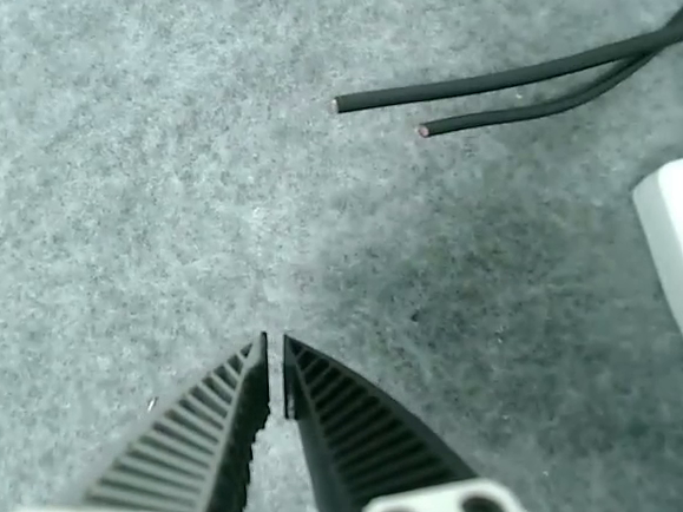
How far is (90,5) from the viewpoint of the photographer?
0.510ft

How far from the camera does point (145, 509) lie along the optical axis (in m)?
0.075

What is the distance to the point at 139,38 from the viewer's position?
15.4cm

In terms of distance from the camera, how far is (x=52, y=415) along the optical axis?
14.8cm

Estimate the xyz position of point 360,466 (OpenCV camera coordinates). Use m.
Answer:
(0.003, 0.034, 0.086)

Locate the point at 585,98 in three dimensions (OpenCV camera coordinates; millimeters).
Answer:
(57, -37, 128)

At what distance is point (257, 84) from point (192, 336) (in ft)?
0.230

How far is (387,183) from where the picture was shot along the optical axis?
0.135 metres

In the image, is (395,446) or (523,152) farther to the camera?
(523,152)

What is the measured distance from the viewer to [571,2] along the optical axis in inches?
5.06

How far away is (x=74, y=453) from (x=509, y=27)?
15.8cm

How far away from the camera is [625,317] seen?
4.97 inches

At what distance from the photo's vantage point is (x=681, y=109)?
0.126 metres

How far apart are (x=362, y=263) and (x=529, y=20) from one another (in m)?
0.070

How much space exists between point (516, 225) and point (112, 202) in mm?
109

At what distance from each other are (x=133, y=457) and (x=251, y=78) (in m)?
0.101

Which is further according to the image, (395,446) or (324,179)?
(324,179)

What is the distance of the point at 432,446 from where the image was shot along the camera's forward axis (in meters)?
0.088

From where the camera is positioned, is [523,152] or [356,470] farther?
[523,152]

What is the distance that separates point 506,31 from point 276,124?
61 millimetres

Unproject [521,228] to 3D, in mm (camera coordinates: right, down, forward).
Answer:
(43, -7, 130)
